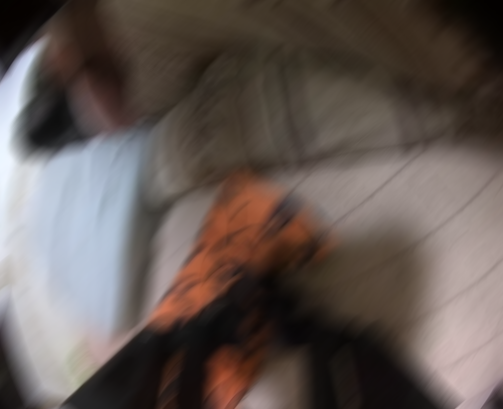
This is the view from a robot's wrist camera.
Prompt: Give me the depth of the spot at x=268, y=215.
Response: 0.101 meters

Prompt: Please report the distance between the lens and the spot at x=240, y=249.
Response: 0.110 meters

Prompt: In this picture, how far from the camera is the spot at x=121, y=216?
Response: 0.224 meters

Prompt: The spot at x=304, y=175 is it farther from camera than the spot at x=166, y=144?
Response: No

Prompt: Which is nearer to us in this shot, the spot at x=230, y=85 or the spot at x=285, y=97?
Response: The spot at x=285, y=97

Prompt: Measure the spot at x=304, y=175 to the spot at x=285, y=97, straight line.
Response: 0.048 meters

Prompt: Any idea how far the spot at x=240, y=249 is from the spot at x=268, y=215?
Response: 0.027 meters

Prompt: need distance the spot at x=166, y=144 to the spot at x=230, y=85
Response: 0.107 meters

